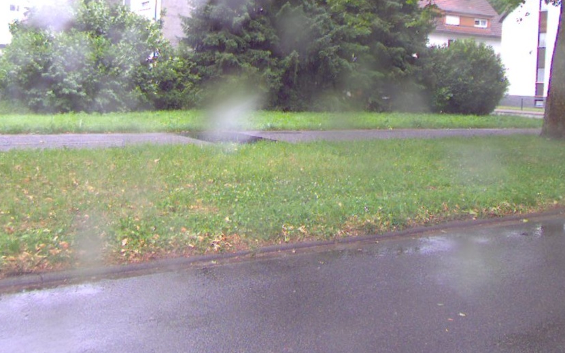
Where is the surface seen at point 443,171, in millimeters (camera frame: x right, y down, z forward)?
(2421, -101, 10708)

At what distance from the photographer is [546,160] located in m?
12.4

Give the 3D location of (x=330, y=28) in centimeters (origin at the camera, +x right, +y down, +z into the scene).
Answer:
(221, -662, 3129)

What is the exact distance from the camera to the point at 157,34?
27489 millimetres

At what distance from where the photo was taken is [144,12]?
28704 millimetres

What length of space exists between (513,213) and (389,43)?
83.8 feet

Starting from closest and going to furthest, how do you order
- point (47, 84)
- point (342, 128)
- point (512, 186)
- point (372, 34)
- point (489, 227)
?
point (489, 227) → point (512, 186) → point (342, 128) → point (47, 84) → point (372, 34)

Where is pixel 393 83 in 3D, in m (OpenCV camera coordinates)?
(5.51, -4.56, 34.55)

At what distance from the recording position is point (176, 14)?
33.4m

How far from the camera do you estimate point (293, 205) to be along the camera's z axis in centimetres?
739

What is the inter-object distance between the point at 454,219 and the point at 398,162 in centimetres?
307

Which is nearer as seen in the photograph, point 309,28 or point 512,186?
point 512,186

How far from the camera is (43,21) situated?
25061 millimetres

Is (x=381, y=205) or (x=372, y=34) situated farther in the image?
(x=372, y=34)

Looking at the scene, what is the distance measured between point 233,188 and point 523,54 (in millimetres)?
55152

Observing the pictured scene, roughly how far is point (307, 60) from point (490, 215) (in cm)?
2377

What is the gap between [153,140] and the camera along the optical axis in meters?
11.7

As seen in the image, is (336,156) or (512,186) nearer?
(512,186)

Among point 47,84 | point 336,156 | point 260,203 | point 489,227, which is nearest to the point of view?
point 260,203

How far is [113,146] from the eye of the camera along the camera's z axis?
1065cm

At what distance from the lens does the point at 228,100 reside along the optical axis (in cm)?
2935

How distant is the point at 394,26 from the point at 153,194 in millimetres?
29138

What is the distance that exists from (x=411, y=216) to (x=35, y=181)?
4.33 m
